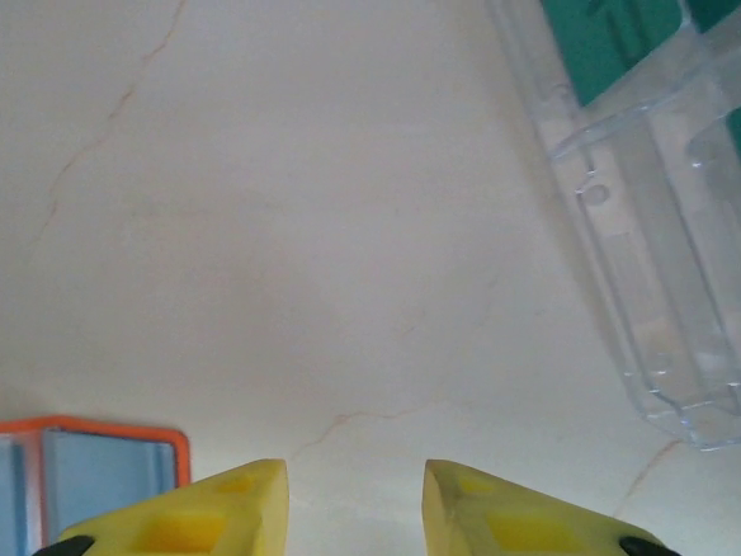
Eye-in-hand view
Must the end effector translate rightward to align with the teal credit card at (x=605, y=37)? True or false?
true

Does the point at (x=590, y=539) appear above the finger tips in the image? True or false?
false

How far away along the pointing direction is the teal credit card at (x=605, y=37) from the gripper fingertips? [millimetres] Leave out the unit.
118

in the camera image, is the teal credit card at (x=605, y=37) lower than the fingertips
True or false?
false

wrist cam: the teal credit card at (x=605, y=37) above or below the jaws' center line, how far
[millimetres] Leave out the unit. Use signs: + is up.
78

